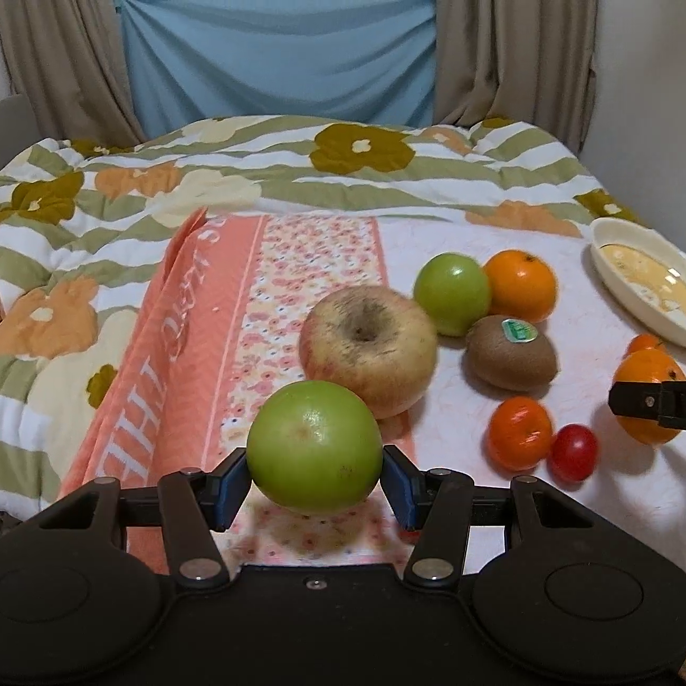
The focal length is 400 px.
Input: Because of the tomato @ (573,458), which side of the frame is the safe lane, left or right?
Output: left
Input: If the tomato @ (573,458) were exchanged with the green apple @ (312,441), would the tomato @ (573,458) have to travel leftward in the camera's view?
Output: yes
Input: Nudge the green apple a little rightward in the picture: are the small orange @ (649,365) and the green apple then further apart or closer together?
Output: closer together
